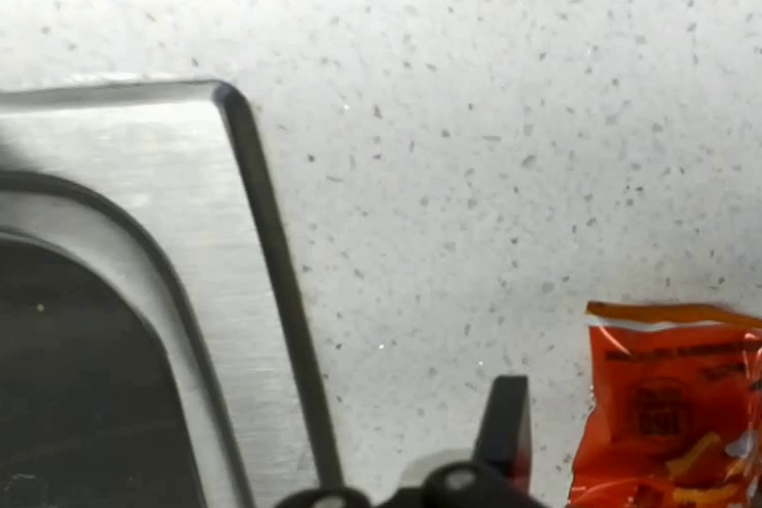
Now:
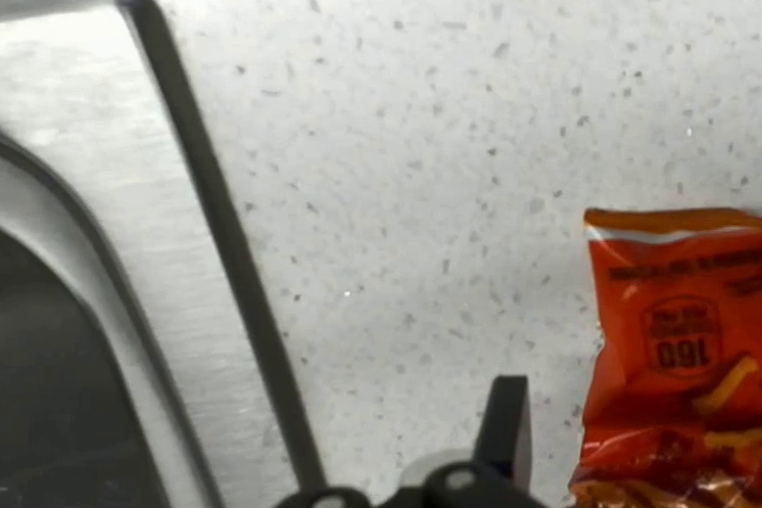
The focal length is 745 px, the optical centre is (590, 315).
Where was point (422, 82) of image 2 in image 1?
[461, 180]
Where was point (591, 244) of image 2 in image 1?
[591, 329]
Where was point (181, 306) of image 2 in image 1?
[239, 346]
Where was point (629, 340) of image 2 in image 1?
[616, 408]
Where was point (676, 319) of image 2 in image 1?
[656, 395]
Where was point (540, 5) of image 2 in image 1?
[564, 128]
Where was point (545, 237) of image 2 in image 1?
[553, 313]
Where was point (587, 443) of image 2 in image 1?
[575, 486]
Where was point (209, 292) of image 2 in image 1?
[265, 337]
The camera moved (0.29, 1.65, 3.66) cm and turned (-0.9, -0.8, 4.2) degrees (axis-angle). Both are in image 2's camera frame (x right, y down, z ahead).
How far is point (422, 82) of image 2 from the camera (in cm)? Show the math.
In image 1: (461, 180)
Lens distortion: small
With the camera's turn undone = (461, 180) rotated by (0.9, 0.8, -4.2) degrees = (461, 178)
Disparity in y = 178 - 82 = 96 px
Pixels from centre = 178 - 315 = -137 px
Depth = (focal length * move down - pixels from centre * move ahead) / disparity = (745 * 1.65 - (-137) * 3.66) / 96 = (1229.25 - (-501.42)) / 96 = 1730.67 / 96 = 18.0 cm
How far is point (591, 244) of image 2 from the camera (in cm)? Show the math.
In image 1: (591, 329)
Lens distortion: small
With the camera's turn undone = (591, 329) rotated by (0.9, 0.8, -4.2) degrees = (602, 317)
Disparity in y = 317 - 244 = 73 px
Pixels from centre = 317 - 315 = 2 px
Depth = (focal length * move down - pixels from centre * move ahead) / disparity = (745 * 1.65 - 2 * 3.66) / 73 = (1229.25 - 7.32) / 73 = 1221.93 / 73 = 16.7 cm
